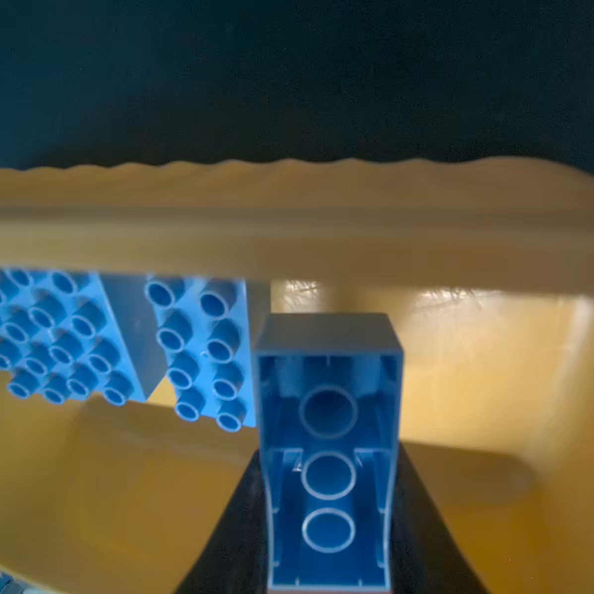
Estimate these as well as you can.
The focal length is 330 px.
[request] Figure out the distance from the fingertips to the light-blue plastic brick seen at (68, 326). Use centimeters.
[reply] About 9.1 cm from the light-blue plastic brick seen at (68, 326).
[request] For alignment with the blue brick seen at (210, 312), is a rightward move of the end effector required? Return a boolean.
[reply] False
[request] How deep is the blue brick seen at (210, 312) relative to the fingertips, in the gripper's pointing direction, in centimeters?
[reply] 1.4 cm along the approach axis.
